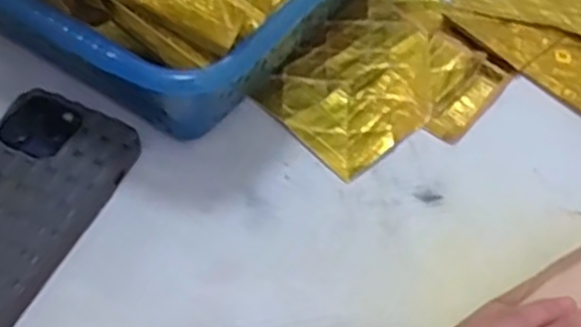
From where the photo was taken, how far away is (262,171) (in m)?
0.438

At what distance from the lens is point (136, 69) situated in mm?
372

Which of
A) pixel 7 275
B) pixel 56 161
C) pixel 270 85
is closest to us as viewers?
pixel 7 275

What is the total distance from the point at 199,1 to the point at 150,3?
2.4 cm

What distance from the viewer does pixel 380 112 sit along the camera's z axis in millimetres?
466

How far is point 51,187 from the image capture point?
0.405 meters

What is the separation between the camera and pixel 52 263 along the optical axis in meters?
0.385

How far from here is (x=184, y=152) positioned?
43.7 cm

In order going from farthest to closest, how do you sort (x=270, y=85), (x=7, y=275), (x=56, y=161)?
(x=270, y=85)
(x=56, y=161)
(x=7, y=275)

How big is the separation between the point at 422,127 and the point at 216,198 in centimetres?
13.7

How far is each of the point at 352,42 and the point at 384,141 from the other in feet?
0.278

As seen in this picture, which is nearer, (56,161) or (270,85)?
(56,161)

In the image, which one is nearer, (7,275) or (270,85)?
(7,275)

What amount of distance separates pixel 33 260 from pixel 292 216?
0.141 meters

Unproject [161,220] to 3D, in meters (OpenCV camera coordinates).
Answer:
(-0.072, 0.032, 0.410)

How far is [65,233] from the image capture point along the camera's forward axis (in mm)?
395

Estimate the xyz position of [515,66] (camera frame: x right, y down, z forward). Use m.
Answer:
(0.148, -0.063, 0.500)

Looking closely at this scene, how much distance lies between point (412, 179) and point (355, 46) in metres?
0.109

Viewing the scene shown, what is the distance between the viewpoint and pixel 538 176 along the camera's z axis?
1.474ft

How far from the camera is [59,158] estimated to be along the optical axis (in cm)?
41.8

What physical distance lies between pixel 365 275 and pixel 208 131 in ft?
0.416

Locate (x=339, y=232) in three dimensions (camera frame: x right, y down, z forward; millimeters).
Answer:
(27, 39, 414)
